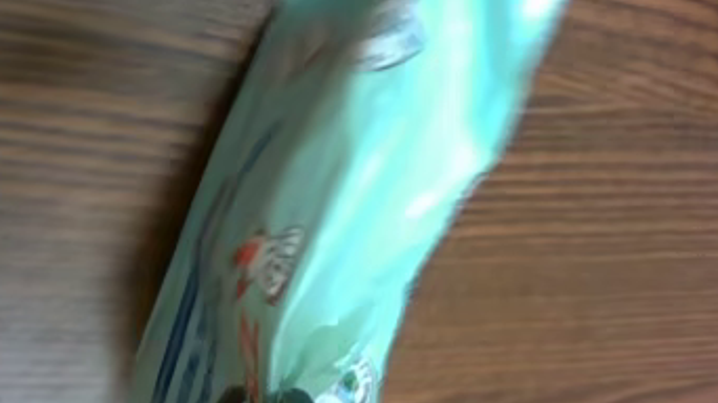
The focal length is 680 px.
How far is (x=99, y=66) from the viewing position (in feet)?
0.459

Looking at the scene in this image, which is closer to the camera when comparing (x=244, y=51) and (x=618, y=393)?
(x=244, y=51)

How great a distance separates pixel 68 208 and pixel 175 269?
0.028m

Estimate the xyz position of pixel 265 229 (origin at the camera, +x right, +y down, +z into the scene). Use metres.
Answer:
(-0.016, 0.005, 0.115)

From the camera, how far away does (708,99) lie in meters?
0.221

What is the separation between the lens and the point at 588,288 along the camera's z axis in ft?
0.723

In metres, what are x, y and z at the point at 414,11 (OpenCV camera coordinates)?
(0.010, -0.035, 0.126)

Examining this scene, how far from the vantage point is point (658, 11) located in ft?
0.667

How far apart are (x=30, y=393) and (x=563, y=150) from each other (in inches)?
6.09

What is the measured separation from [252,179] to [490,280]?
0.103 m

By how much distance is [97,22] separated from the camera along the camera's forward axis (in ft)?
0.451

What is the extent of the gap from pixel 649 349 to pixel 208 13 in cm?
18.1

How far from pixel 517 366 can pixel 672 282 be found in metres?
0.061

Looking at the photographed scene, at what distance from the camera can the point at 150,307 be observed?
15.9 centimetres

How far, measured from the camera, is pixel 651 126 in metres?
0.214

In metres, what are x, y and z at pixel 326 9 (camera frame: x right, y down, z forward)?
(-0.007, -0.039, 0.137)

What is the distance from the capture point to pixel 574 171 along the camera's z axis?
0.205 metres

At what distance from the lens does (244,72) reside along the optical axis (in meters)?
0.154

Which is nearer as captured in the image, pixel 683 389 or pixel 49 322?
pixel 49 322

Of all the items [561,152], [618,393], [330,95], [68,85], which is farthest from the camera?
[618,393]

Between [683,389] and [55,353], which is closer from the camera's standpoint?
[55,353]

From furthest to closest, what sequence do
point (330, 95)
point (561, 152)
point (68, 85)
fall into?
point (561, 152)
point (68, 85)
point (330, 95)
